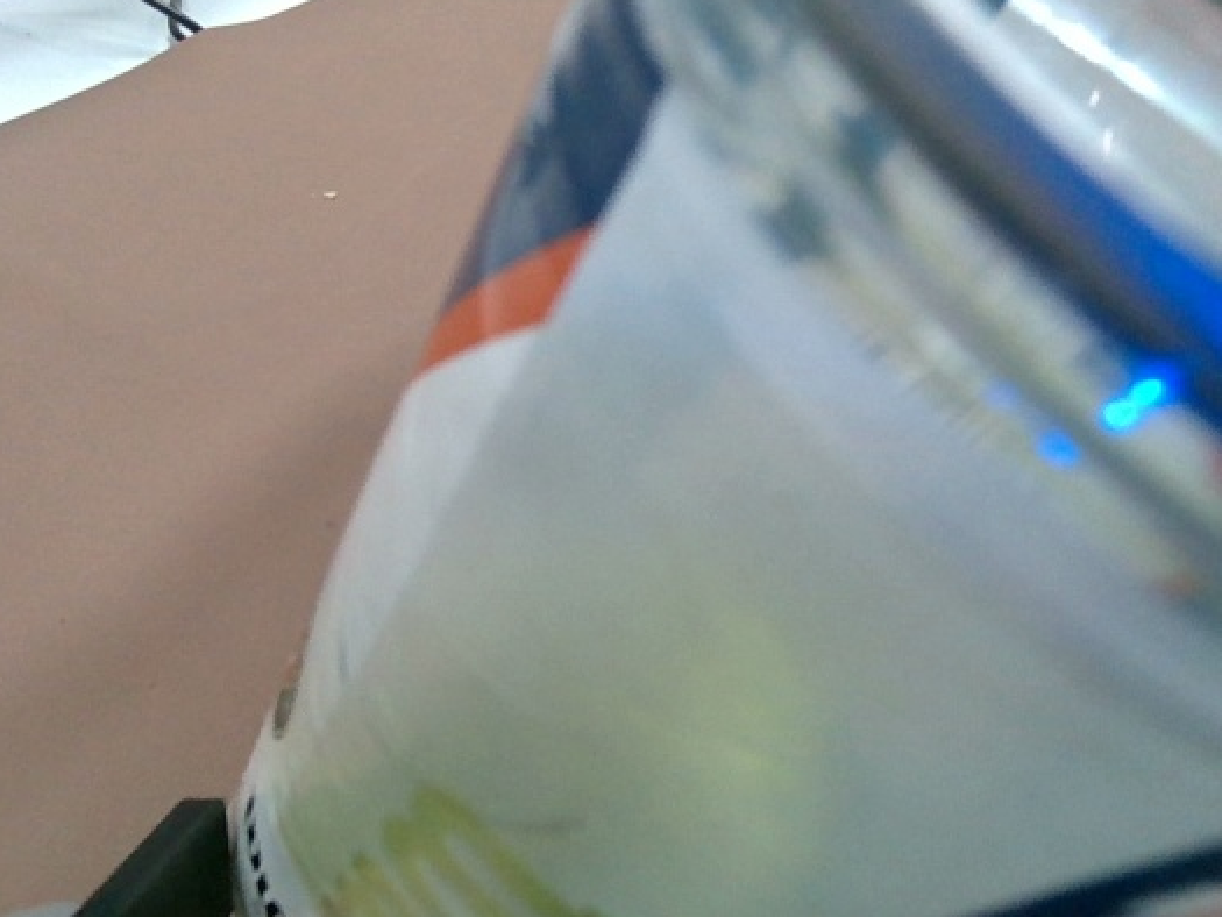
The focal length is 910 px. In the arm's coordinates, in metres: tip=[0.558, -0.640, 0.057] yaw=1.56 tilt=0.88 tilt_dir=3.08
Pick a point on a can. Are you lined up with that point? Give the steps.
Can: at (785, 534)
Spot straight below the gripper: (502, 860)
Offset right in the picture ≈ 0.023 m
Offset up in the picture ≈ -0.023 m (as if seen from straight overhead; perspective puts the point's pixel above the landing spot)
Picture right, in the arm's axes = (cos(yaw), sin(yaw)) = (cos(1.56), sin(1.56)) = (0.011, 1.000)
Picture up, in the arm's axes = (-sin(yaw), cos(yaw)) = (-1.000, 0.011)
Move = offset right · picture right + offset up · picture up = 0.023 · (0.011, 1.000) + (-0.023) · (-1.000, 0.011) = (0.023, 0.023) m
New position = tip + move = (0.558, -0.640) + (0.023, 0.023) = (0.581, -0.617) m
Distance to move = √(0.023² + 0.023²) = 0.033 m
Lined up (within 0.02 m)? 0.033 ≥ 0.02, so no
